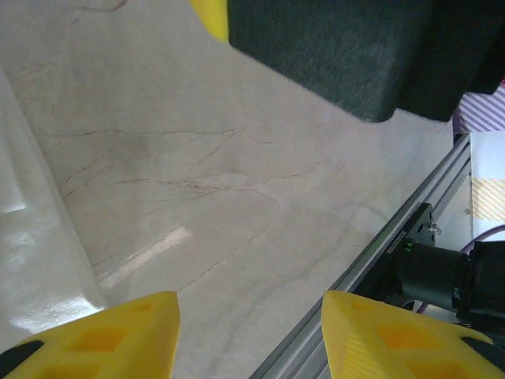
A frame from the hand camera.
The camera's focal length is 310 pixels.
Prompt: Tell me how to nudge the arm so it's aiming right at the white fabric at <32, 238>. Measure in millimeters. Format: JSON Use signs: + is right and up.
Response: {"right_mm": -86, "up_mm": 2}

